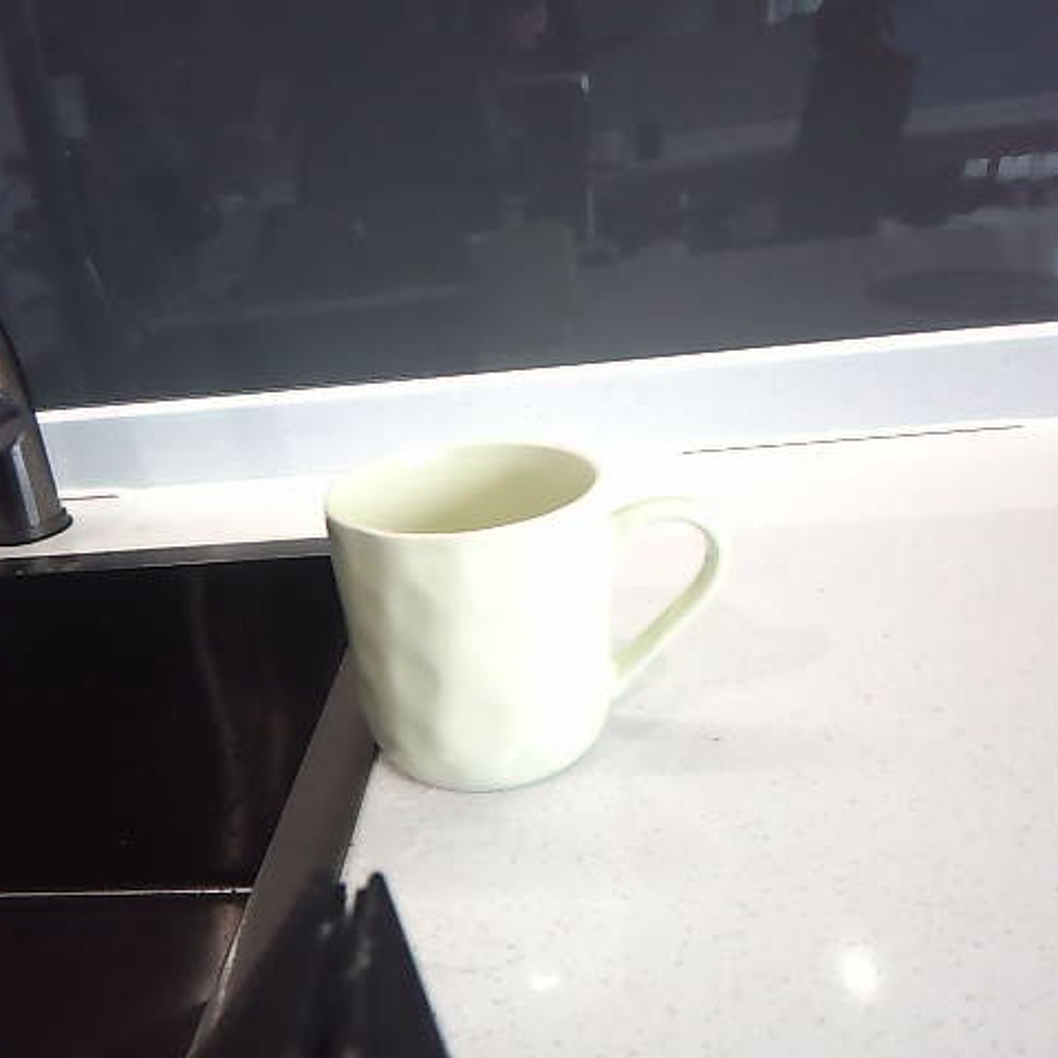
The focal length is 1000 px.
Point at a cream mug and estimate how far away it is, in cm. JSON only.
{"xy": [472, 549], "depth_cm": 26.6}
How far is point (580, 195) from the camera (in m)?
0.577
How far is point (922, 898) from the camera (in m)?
0.258
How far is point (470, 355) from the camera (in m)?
0.615
